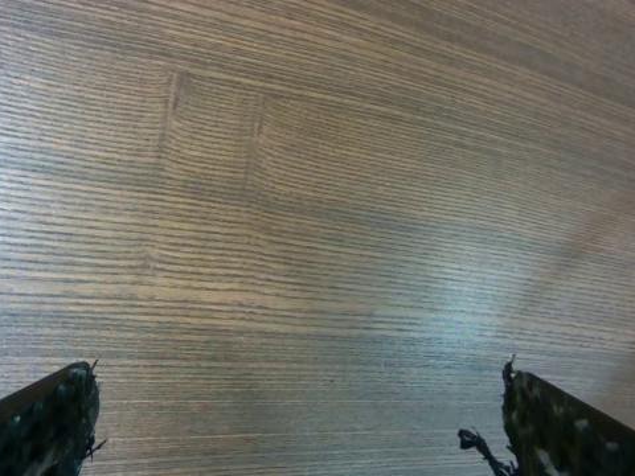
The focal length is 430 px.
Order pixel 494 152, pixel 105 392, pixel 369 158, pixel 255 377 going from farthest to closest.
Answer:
pixel 494 152
pixel 369 158
pixel 255 377
pixel 105 392

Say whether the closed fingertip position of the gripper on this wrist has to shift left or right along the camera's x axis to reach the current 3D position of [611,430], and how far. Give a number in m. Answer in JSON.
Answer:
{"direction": "right", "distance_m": 0.050}

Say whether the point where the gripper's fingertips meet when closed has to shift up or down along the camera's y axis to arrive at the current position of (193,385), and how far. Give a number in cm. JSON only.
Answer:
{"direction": "down", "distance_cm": 2.7}

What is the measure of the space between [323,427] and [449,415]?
7.0 cm

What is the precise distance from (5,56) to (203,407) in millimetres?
154

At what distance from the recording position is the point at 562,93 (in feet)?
0.82

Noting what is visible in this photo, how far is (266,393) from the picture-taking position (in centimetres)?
18.6

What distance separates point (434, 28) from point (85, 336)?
0.21 m

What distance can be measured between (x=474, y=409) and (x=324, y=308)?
0.10 metres

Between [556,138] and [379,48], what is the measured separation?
121 mm

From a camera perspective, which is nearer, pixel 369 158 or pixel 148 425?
pixel 148 425

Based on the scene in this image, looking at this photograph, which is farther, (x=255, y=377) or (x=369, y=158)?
(x=369, y=158)

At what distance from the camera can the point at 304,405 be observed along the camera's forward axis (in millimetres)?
193

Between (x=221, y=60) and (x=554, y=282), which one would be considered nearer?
(x=221, y=60)

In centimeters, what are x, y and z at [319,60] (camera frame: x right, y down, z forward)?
(0.1, -8.2, 19.7)

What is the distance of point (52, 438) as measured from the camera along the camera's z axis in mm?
78

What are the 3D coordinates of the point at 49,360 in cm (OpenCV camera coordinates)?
(-10.0, 4.6, 15.7)

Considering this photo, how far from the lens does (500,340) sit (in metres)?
0.23

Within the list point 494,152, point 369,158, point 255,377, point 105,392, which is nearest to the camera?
point 105,392

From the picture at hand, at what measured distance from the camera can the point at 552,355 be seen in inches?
9.72

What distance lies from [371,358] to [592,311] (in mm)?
150

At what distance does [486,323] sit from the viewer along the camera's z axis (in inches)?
9.04

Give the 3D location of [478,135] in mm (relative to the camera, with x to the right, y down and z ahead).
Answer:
(85, -54, 229)

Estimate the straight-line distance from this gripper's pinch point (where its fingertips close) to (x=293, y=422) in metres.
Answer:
0.11

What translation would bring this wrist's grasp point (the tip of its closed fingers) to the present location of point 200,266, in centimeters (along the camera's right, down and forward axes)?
(-4.5, -2.2, 8.2)

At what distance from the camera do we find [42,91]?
0.16 meters

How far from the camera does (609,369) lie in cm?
26.4
